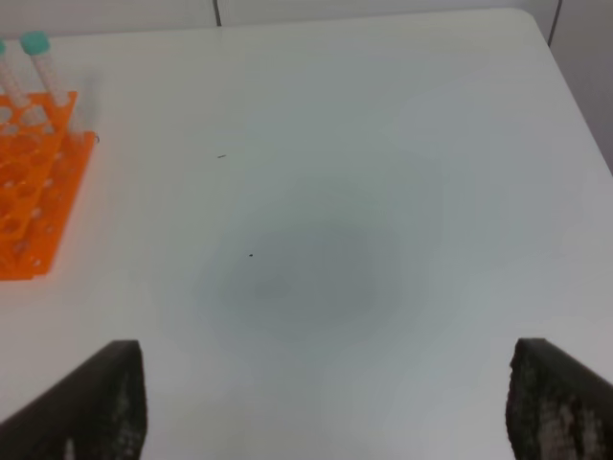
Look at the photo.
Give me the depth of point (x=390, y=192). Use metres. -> Approximately 0.479 metres
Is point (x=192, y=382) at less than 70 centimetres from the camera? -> Yes
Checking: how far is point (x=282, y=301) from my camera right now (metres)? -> Approximately 0.416 metres
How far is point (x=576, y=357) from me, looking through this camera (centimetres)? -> Approximately 37.4 centimetres
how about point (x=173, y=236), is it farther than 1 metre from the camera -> No
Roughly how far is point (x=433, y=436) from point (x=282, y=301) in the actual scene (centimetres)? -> Approximately 13.7 centimetres
